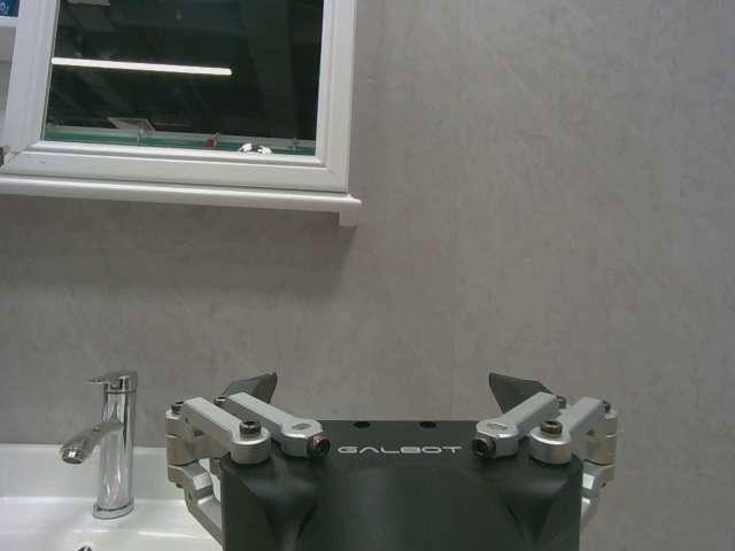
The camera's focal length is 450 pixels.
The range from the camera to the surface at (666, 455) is 73 centimetres.
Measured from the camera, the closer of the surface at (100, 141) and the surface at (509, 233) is the surface at (100, 141).
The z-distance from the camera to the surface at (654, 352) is 74 centimetres.
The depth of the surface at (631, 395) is 73 centimetres.
